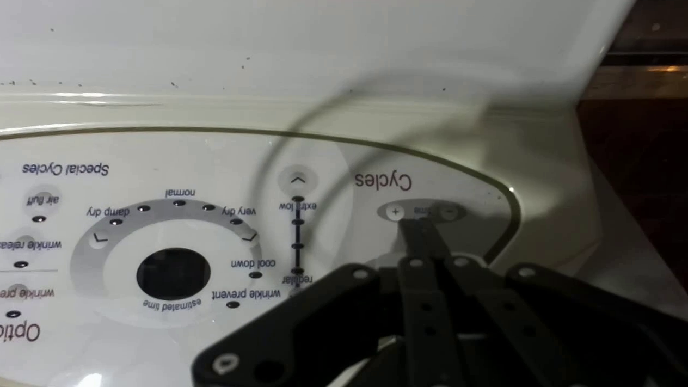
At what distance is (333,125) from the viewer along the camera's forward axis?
22.7cm

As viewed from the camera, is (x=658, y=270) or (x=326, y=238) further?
(x=658, y=270)

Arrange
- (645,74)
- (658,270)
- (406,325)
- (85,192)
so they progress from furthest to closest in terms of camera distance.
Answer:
1. (645,74)
2. (658,270)
3. (85,192)
4. (406,325)

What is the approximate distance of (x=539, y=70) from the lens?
0.23 meters

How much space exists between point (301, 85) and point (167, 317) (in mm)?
140

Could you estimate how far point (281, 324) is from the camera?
9.8cm

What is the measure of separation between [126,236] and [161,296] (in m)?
0.04

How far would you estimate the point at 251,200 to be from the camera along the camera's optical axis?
0.21 m

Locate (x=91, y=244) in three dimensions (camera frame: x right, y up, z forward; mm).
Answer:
(-122, -25, 195)

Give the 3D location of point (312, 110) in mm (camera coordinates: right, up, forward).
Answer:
(-18, 48, 230)

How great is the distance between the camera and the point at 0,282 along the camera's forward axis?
18.7 cm

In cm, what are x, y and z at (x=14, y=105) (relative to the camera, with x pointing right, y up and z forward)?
(-17.6, 4.7, 21.5)

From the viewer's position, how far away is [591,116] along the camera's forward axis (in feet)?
4.11

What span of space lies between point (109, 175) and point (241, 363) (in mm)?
161

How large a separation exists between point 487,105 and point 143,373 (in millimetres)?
232

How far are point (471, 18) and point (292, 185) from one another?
127 millimetres

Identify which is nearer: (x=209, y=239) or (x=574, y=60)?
(x=209, y=239)

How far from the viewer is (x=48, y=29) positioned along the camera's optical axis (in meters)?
0.20

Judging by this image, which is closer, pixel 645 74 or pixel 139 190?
pixel 139 190

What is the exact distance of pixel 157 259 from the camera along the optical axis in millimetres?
195

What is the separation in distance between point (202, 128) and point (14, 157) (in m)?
0.09

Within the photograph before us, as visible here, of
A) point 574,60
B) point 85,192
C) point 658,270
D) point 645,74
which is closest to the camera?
point 85,192

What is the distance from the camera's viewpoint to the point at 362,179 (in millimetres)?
217
